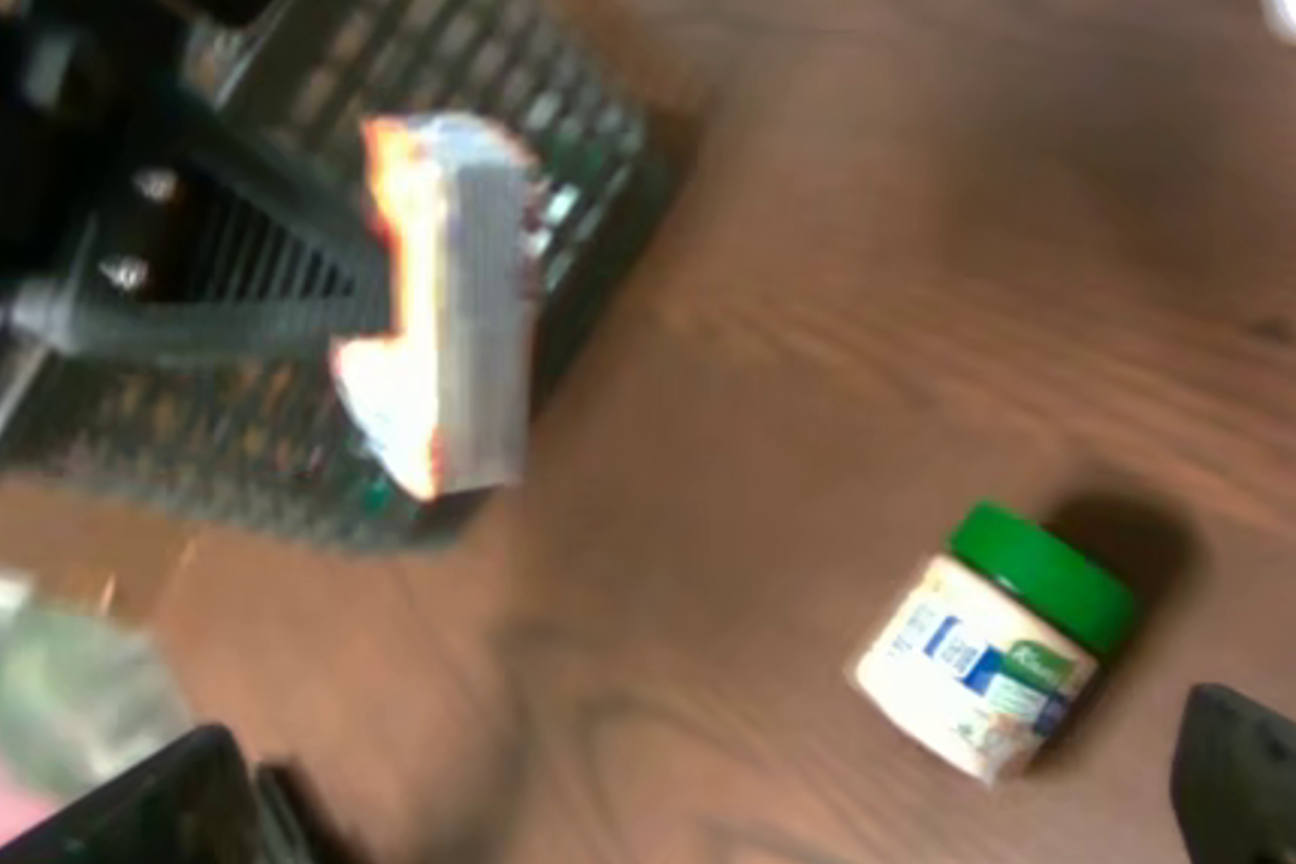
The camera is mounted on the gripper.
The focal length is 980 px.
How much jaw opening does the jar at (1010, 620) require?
~6.4 cm
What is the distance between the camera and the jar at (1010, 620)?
~32.5 cm
